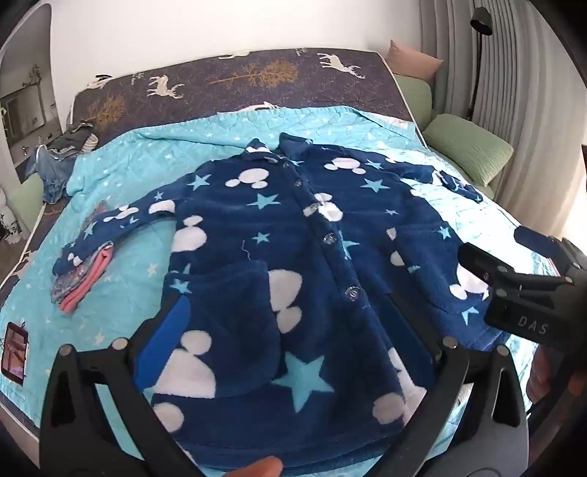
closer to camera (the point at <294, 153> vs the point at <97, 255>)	The point at <97, 255>
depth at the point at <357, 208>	13.0 inches
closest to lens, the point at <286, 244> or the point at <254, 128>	The point at <286, 244>
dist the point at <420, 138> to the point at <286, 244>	41.5 inches
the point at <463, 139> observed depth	31.3 inches
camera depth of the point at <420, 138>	36.0 inches
